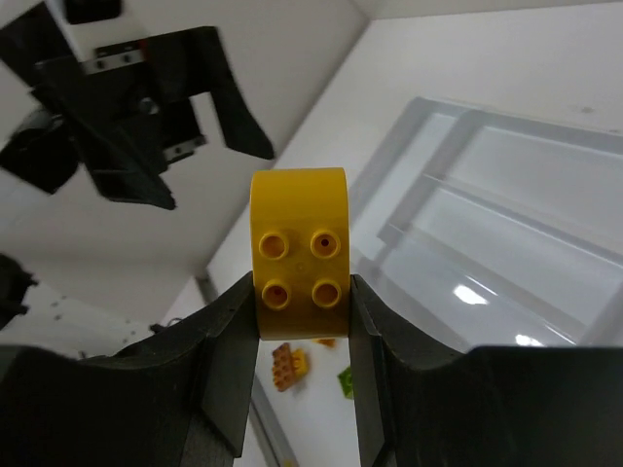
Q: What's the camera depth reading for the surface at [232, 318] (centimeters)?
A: 9.5
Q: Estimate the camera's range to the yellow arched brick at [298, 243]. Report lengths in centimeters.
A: 12.2
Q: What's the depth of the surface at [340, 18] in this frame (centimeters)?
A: 85.4
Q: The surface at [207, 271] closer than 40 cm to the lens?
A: No
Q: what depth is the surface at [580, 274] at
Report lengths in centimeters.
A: 35.4
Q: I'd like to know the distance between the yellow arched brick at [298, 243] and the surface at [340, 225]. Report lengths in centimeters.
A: 1.5
